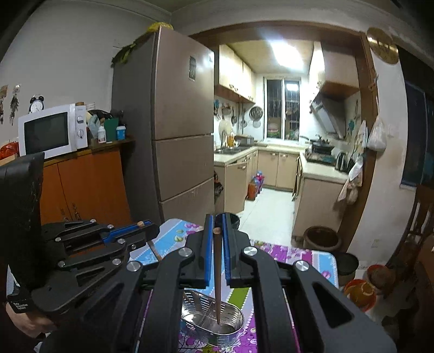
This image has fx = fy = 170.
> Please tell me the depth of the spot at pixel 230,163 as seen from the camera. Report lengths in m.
1.84 m
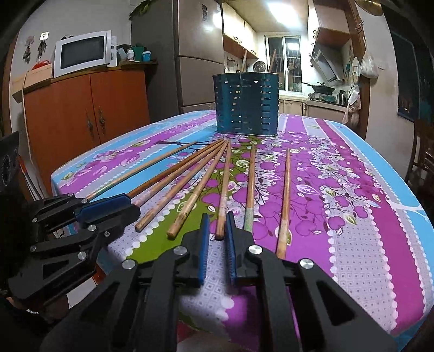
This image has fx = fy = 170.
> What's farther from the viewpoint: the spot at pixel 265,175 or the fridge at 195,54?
the fridge at 195,54
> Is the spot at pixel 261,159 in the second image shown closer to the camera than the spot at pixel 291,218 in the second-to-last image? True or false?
true
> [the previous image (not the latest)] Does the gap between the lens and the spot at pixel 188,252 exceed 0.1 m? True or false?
false
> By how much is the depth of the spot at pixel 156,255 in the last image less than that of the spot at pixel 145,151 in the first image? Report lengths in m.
0.77 m
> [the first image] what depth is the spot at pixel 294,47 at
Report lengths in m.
1.51 m
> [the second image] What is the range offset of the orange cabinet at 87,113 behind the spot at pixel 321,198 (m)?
0.49 m
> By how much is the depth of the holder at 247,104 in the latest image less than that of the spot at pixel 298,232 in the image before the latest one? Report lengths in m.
1.26 m
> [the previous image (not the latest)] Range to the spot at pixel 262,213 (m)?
2.27 m
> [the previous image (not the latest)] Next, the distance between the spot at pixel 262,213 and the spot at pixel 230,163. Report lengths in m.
0.92 m
